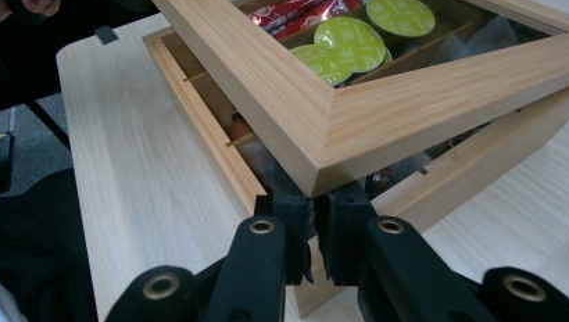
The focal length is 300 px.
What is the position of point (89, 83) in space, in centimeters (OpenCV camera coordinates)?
(-22.0, -8.7, 33.4)

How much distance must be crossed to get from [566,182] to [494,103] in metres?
0.178

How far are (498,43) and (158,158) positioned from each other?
266mm

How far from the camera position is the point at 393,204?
12.7 centimetres

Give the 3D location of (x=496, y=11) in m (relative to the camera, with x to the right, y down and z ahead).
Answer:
(0.150, -0.106, 0.212)

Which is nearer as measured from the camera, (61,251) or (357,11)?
(357,11)

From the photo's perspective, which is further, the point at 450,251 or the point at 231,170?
the point at 450,251

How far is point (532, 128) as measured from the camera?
0.162 meters

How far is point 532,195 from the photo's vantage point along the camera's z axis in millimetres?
212

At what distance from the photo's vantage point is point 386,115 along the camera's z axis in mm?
89

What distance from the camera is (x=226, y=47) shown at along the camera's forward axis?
0.108 meters

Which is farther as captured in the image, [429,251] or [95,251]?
[95,251]

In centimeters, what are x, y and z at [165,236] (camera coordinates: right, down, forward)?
(-8.5, 5.4, 21.5)

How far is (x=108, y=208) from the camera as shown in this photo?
9.16 inches

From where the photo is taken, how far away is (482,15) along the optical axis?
0.704 ft

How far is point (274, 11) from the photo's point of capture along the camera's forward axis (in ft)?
0.782

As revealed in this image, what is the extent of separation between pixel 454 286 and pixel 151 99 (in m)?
0.317

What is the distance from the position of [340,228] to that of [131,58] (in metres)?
0.372

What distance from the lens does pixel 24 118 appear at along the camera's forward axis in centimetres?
135.5

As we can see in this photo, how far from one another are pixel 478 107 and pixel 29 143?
64.06 inches

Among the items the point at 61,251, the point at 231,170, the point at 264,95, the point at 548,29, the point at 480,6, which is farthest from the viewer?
the point at 61,251

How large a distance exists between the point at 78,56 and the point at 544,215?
495mm

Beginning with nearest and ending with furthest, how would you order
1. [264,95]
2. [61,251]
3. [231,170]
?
1. [264,95]
2. [231,170]
3. [61,251]
